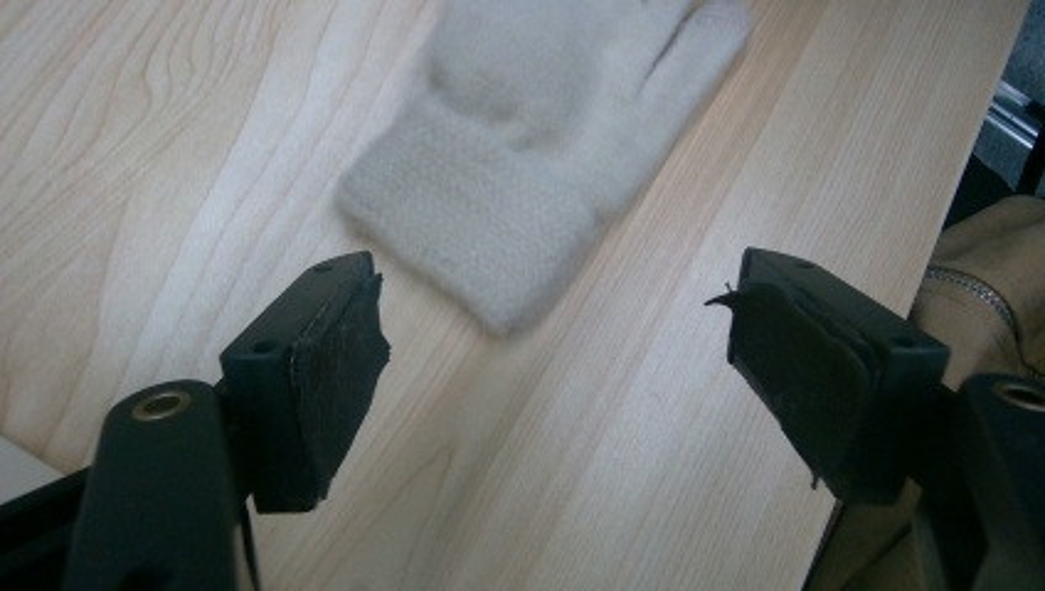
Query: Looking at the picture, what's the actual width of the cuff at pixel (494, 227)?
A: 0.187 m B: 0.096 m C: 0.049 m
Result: C
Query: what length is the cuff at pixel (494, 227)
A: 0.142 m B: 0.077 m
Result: B
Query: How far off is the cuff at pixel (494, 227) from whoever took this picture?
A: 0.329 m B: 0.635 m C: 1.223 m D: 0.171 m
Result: D
